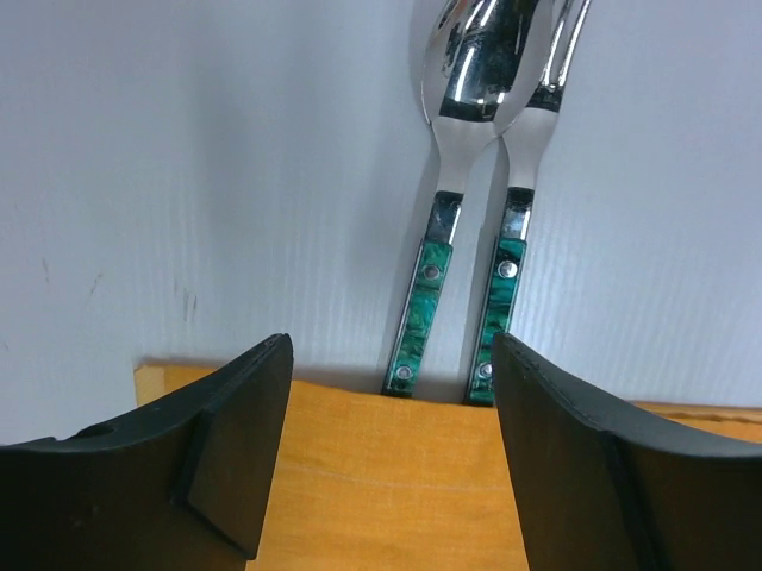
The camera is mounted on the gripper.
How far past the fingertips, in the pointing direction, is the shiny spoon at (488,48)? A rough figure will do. 3 inches
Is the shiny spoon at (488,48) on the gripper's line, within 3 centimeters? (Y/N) N
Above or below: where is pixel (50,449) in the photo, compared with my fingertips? below
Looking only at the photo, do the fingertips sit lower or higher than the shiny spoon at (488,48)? lower
